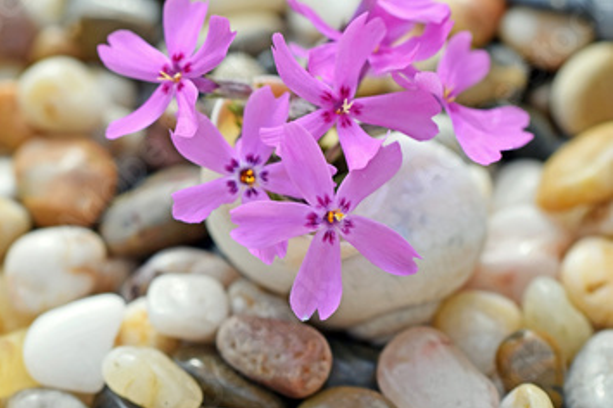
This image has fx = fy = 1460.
Q: The white pebble at pixel x=52, y=267 or the pink phlox flower at pixel x=325, y=222: which one is nearer the camera?
A: The pink phlox flower
Q: Camera distance of the flower cluster at pixel x=292, y=149 (inches)?
A: 6.0 in
Q: So how far away from us is the pebble at pixel x=436, y=384 in this picture (inches)?
A: 6.6 in
Q: How far is the pebble at pixel x=436, y=384 located from point x=211, y=341 (inches)?
A: 1.1 in
Q: Would you say point x=373, y=161 lies more than 10 in from where the camera is?
A: No
Q: Estimate how far point x=373, y=161 lies from the white pebble at pixel x=52, y=267 in the physical scene. Use inches.
A: 1.9 in
Q: Tell me the distance between the camera and point x=2, y=299. Use inches.
A: 7.4 in
